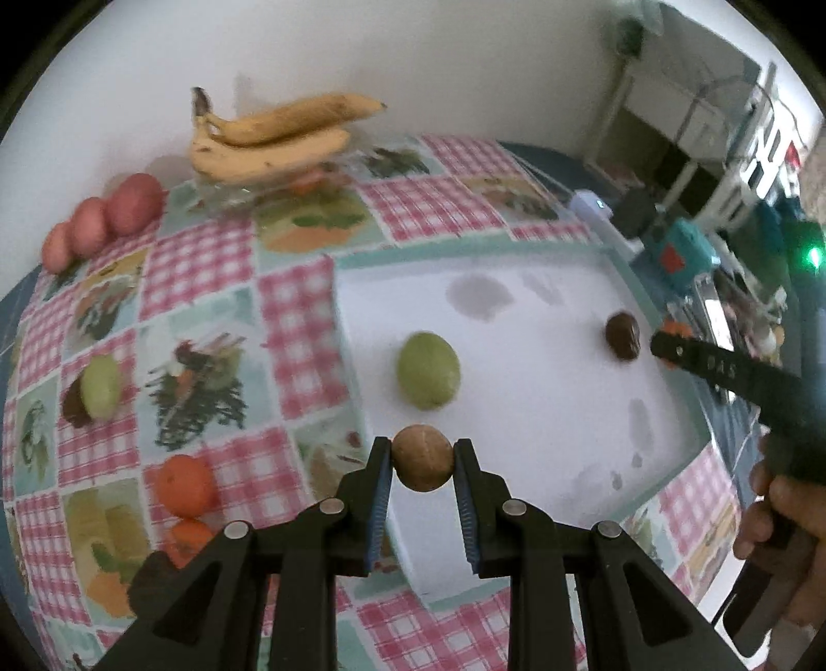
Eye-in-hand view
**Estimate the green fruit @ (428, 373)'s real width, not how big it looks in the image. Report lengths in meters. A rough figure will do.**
Approximately 0.04 meters

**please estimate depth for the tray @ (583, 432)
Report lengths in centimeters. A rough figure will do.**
Approximately 22 centimeters

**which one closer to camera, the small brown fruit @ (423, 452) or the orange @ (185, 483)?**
The small brown fruit

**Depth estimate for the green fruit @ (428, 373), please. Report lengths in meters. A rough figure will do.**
Approximately 0.18 meters

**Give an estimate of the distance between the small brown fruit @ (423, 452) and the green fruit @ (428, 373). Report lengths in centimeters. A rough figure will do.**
Approximately 8 centimeters

